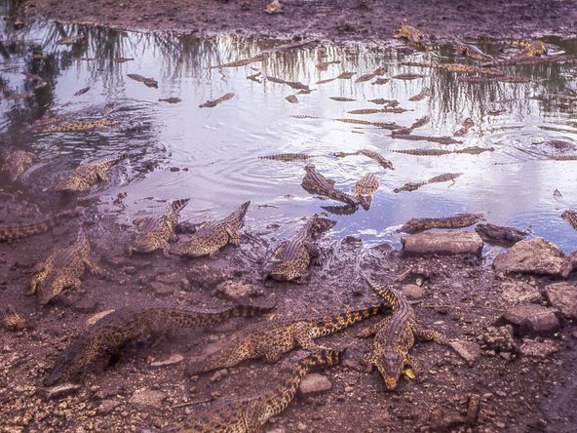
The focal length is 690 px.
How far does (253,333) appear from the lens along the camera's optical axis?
484 centimetres

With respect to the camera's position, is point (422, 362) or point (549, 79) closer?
point (422, 362)

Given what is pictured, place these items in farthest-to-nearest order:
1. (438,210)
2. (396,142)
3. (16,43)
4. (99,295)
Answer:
1. (16,43)
2. (396,142)
3. (438,210)
4. (99,295)

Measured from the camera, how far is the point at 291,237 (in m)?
6.55

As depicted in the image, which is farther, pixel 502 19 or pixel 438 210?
pixel 502 19

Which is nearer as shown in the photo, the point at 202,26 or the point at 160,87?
the point at 160,87

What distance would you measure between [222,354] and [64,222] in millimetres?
2977

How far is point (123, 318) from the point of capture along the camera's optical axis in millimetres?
4980

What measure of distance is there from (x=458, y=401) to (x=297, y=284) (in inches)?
73.2

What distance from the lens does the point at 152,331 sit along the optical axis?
198 inches

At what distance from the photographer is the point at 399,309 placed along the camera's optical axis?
16.9 ft

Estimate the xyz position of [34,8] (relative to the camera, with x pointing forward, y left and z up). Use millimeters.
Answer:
(18277, 6828, 5597)

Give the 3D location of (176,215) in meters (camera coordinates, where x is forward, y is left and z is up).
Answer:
(6.88, 1.13, 0.01)

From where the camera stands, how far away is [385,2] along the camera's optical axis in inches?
646

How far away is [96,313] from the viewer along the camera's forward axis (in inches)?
215

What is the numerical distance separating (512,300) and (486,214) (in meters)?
1.76

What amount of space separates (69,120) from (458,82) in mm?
6207

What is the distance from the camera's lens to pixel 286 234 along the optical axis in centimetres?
667

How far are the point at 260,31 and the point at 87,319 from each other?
11027 mm

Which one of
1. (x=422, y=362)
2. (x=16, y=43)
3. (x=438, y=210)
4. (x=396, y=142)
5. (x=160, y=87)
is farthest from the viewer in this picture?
(x=16, y=43)

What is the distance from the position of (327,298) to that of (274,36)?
33.8 feet

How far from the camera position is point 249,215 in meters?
7.06

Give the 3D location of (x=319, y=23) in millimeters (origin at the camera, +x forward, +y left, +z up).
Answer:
(15373, -687, 4311)
